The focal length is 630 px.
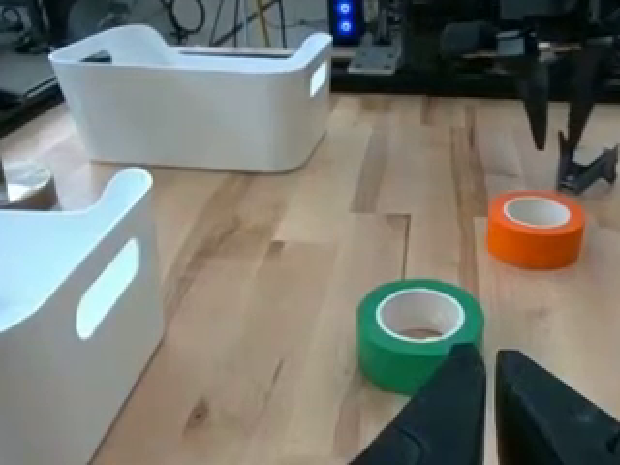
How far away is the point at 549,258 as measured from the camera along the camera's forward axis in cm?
36.4

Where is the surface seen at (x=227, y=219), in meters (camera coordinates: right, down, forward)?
(-0.053, -0.008, 0.447)

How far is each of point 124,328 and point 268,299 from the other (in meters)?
0.093

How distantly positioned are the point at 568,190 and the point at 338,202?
17.8cm

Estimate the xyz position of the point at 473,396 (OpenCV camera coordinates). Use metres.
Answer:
(0.022, 0.022, 0.082)

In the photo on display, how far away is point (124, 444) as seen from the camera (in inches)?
10.74

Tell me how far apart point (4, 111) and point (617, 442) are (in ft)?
2.129

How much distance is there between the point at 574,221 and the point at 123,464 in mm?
275

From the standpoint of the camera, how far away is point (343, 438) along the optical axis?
26.3 centimetres

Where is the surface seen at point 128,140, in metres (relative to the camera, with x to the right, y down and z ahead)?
(-0.137, -0.071, 0.528)

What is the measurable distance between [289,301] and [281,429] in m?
0.097

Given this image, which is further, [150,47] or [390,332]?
[150,47]

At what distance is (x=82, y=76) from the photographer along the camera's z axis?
1.662ft

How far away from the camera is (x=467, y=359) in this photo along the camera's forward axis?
9.7 cm

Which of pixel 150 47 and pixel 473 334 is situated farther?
pixel 150 47

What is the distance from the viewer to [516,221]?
14.58 inches

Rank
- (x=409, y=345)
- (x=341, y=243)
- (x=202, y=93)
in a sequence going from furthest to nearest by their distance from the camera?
(x=202, y=93)
(x=341, y=243)
(x=409, y=345)

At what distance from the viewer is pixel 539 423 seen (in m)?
0.072

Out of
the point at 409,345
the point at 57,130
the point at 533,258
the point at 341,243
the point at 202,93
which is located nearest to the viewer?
the point at 409,345

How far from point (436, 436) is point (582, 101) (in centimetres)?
44.6

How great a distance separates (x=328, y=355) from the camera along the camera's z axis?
1.026 ft

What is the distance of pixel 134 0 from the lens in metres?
3.968

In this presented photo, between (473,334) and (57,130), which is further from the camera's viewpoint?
(57,130)
